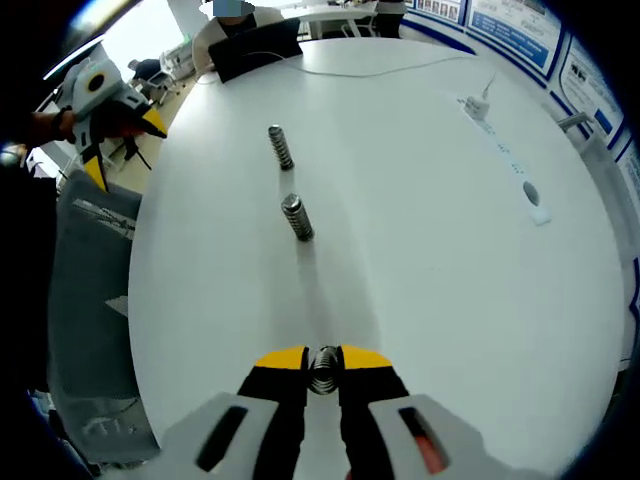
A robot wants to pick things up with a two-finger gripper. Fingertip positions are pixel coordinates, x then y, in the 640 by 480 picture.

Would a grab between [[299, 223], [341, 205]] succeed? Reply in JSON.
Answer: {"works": false, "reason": "finger_hits_object"}

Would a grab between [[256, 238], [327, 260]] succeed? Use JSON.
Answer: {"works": false, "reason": "misses"}

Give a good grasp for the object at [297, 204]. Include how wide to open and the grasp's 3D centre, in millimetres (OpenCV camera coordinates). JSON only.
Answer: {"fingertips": [[278, 231], [320, 213]], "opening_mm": 37, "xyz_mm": [-20, -21, 168]}

